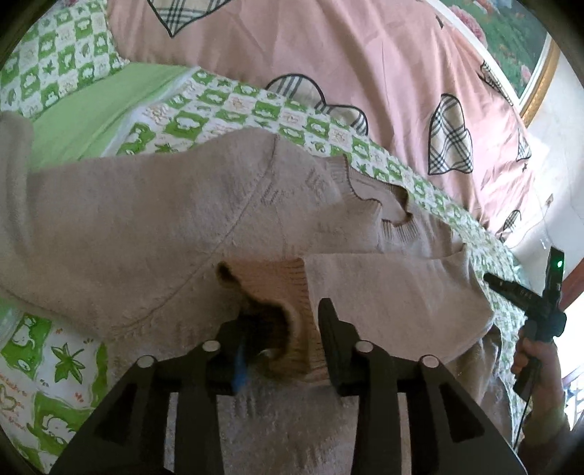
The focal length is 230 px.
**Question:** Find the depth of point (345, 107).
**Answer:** roughly 327 mm

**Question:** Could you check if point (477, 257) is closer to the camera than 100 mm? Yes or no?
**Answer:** no

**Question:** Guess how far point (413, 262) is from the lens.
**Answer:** roughly 227 mm

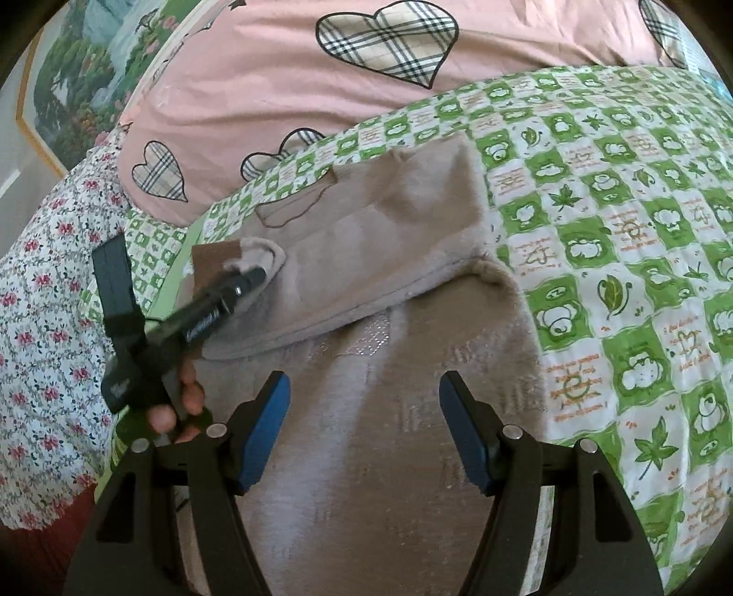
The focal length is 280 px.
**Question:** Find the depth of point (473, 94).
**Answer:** roughly 295 mm

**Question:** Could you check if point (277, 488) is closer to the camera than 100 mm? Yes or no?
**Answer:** no

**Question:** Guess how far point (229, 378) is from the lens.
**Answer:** roughly 267 mm

